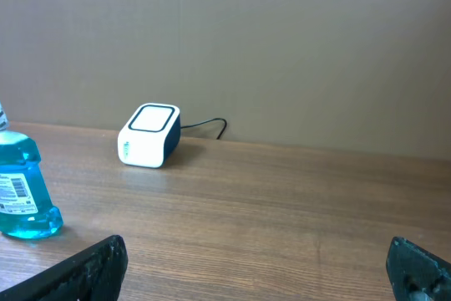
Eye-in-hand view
The sideways correction needed to align the end effector with the white barcode scanner is 200 millimetres to the left.
The approach-axis offset between the TCP and the white barcode scanner is 387 millimetres.
Measured sideways from the fingers, the position of the blue mouthwash bottle is 275 millimetres to the left.
